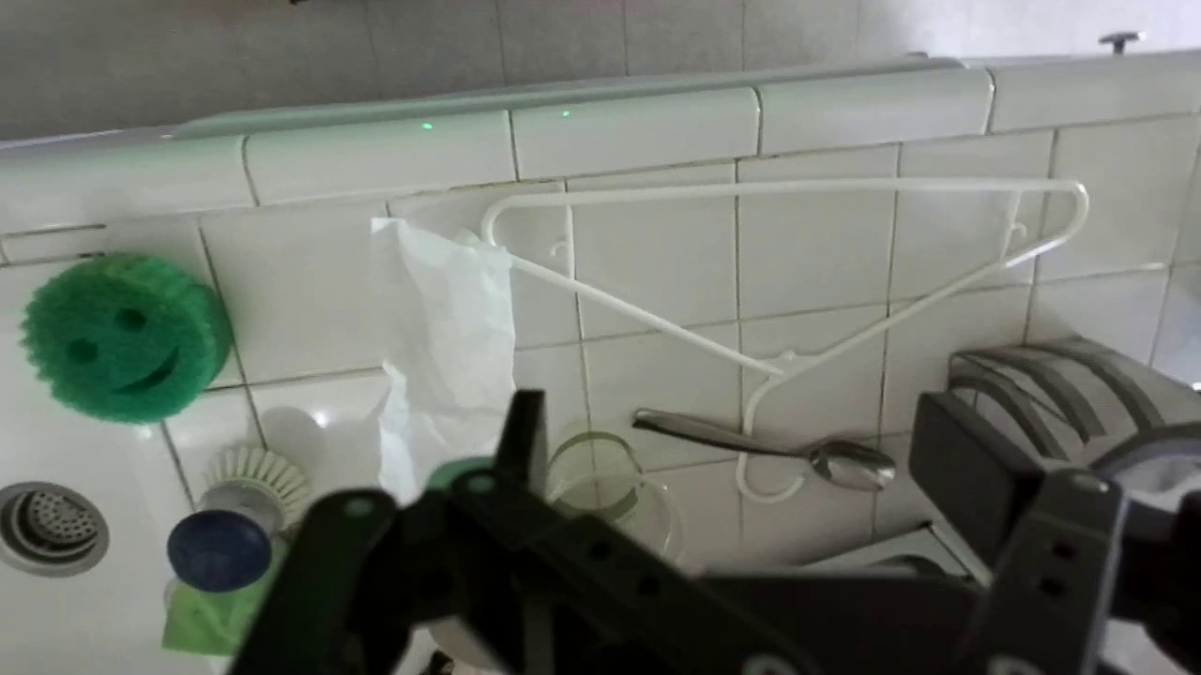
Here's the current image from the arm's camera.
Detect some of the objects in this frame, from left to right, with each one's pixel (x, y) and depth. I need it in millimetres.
metal sink drain: [47, 529], 716 mm
green smiley sponge: [119, 337], 392 mm
green sponge: [197, 622], 495 mm
white paper towel: [445, 306], 422 mm
clear plastic cup: [598, 473], 496 mm
metal spoon: [844, 463], 512 mm

